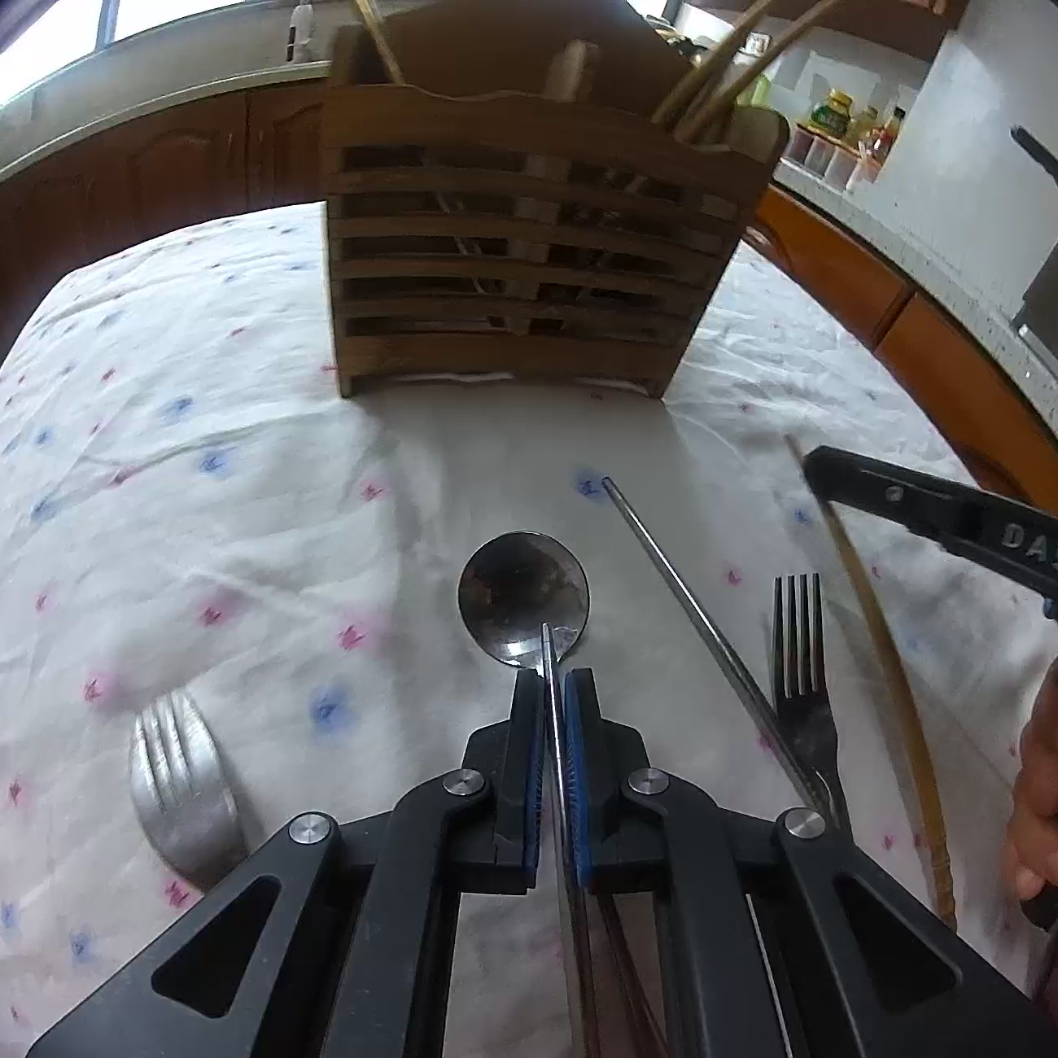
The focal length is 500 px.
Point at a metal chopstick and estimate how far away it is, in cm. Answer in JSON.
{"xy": [675, 587], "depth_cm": 15.8}
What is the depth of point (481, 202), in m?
0.125
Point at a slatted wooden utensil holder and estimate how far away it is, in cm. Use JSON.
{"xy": [522, 269], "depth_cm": 15.0}
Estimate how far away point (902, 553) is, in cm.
20.0
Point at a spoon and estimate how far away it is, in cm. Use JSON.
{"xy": [523, 592], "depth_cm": 14.1}
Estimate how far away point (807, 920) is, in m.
0.044
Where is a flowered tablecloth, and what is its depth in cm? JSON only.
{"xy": [220, 487], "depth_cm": 13.9}
